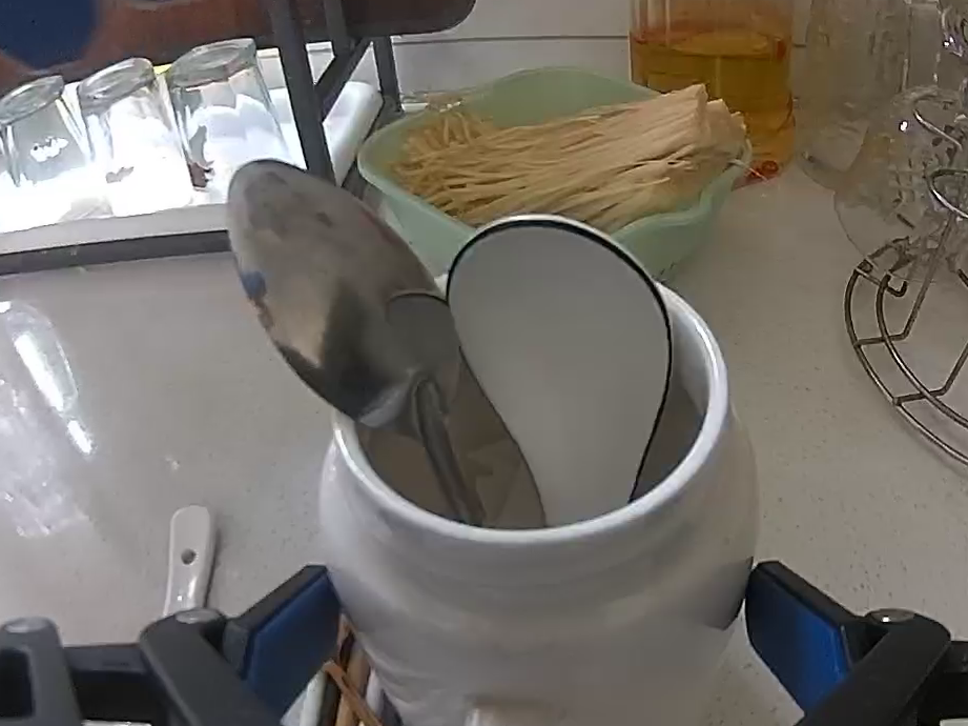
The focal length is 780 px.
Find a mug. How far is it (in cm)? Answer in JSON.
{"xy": [535, 659], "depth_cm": 11.0}
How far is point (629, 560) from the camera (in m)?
0.106
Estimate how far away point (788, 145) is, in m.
0.405
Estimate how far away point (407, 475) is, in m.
0.121
